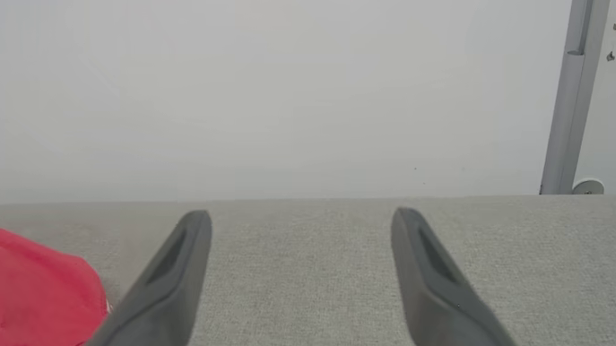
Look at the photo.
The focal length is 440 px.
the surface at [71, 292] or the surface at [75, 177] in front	The surface at [71, 292]
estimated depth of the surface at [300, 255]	373 mm
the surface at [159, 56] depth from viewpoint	572 mm
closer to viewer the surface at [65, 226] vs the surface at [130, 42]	The surface at [65, 226]
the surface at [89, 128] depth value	630 mm
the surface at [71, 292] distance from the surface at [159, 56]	367 mm
